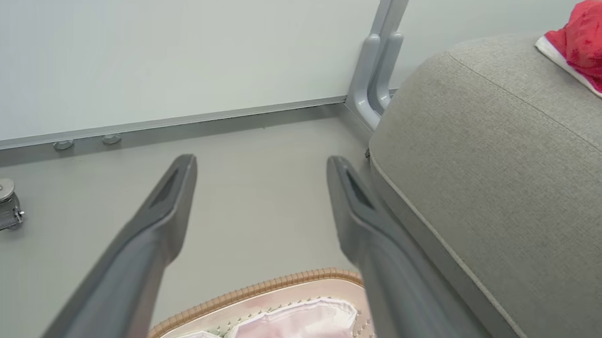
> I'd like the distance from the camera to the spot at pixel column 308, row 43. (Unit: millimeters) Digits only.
671
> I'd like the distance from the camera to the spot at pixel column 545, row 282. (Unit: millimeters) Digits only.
394
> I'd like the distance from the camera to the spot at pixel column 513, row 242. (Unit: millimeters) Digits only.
415
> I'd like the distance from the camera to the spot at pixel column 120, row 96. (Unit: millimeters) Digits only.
555
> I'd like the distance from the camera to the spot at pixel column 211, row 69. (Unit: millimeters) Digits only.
607
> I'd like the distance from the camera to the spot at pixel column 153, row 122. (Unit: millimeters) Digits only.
627
